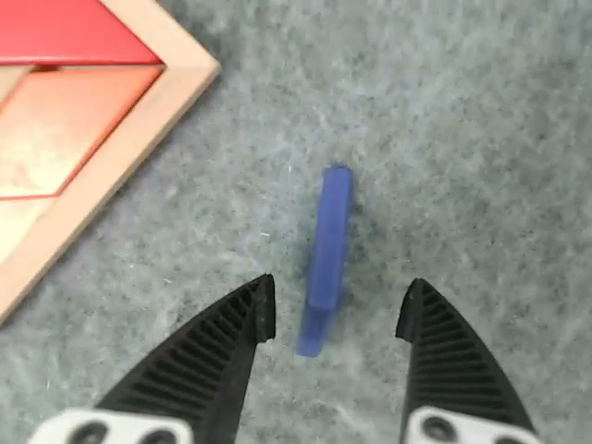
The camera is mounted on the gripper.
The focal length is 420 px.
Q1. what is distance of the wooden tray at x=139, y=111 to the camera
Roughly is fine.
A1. 12 cm

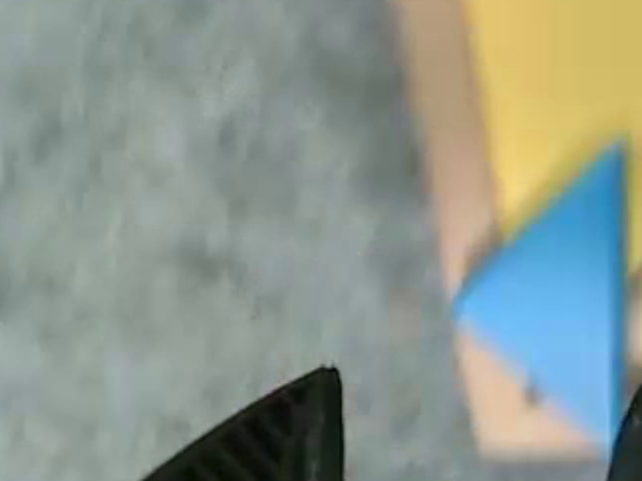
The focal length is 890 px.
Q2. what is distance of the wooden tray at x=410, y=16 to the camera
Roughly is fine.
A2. 13 cm

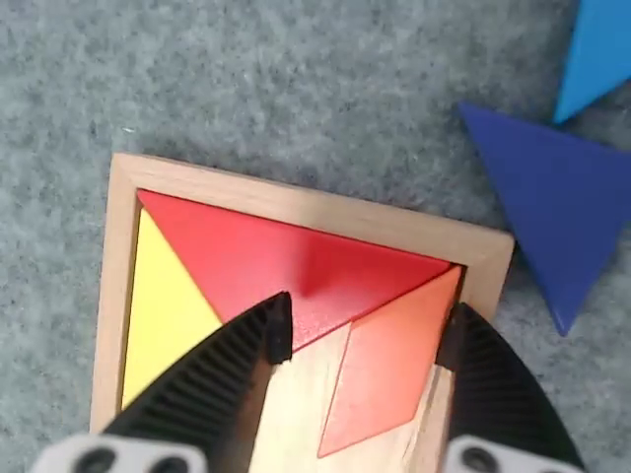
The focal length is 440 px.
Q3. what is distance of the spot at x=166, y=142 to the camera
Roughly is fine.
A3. 14 cm

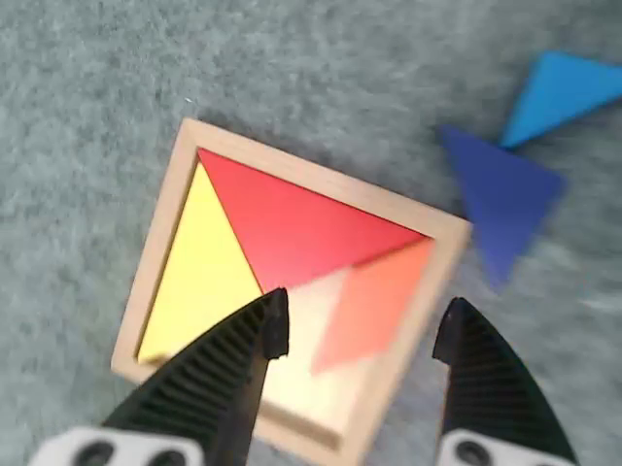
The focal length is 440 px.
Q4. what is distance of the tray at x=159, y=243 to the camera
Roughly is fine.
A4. 19 cm

